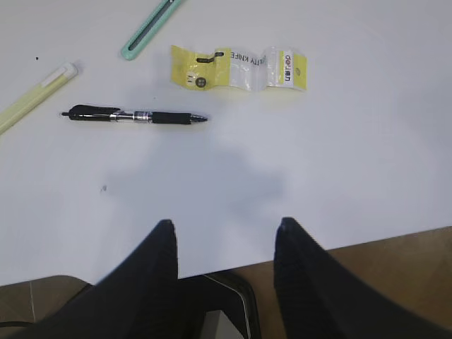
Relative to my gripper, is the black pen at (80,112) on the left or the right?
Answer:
left
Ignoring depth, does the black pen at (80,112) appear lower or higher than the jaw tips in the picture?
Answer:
higher
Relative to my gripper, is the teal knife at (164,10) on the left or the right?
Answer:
left
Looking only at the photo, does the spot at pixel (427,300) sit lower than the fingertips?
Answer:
yes
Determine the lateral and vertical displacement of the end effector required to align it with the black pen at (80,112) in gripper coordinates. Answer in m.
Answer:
0.137 m to the left, then 0.030 m down
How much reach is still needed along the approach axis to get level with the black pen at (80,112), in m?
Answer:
0.236 m
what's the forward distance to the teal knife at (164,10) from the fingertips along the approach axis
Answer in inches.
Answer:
11.4 in
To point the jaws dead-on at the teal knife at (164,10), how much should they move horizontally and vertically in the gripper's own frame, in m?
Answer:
0.055 m to the left, then 0.061 m up
